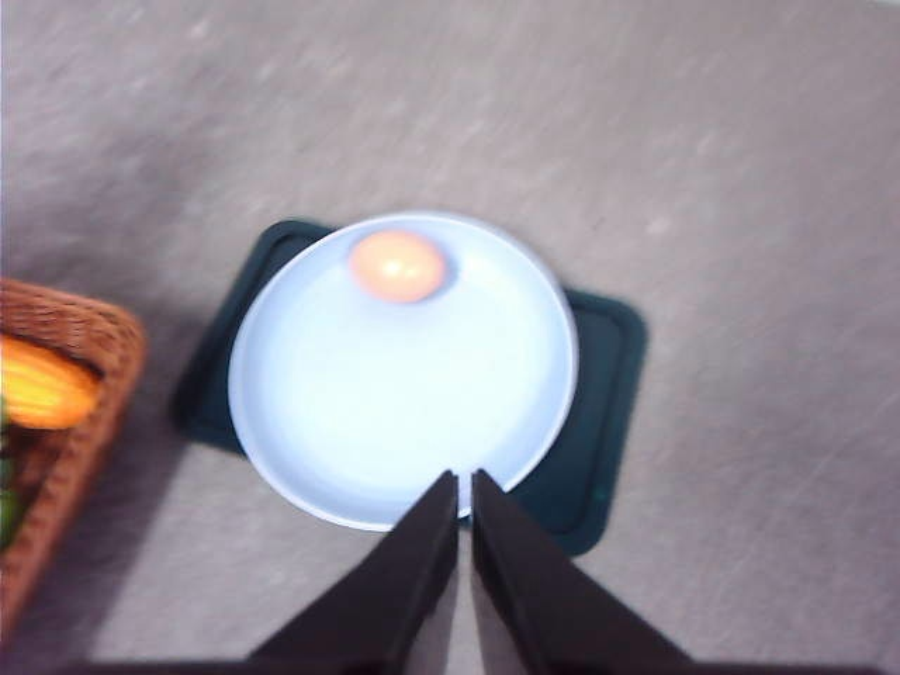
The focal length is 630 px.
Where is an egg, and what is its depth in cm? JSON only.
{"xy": [398, 266], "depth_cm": 38.0}
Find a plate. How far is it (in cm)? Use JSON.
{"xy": [363, 394], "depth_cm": 38.5}
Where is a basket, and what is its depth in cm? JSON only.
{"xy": [99, 333], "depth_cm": 35.5}
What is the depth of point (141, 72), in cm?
52.3
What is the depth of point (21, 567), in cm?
29.6
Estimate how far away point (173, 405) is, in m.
0.39
